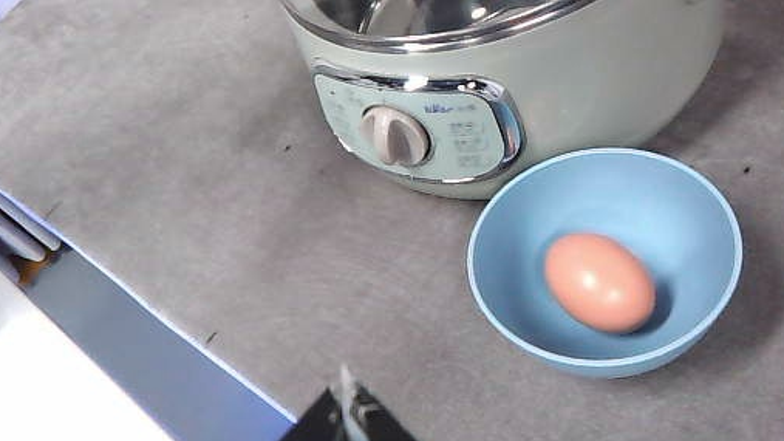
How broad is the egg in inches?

Best guess: 1.6 inches.

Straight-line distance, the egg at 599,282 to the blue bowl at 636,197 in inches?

It comes to 2.3 inches.

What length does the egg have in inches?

About 2.3 inches, I think.

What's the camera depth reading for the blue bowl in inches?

It's roughly 14.2 inches from the lens.

